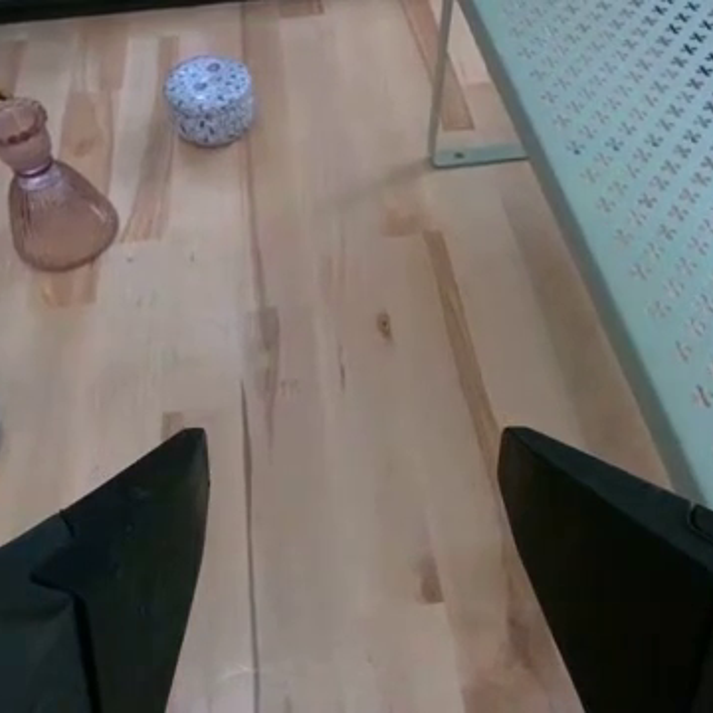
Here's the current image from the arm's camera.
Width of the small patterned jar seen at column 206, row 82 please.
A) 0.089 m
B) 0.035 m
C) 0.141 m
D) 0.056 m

D

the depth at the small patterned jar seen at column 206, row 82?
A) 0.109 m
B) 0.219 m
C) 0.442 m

C

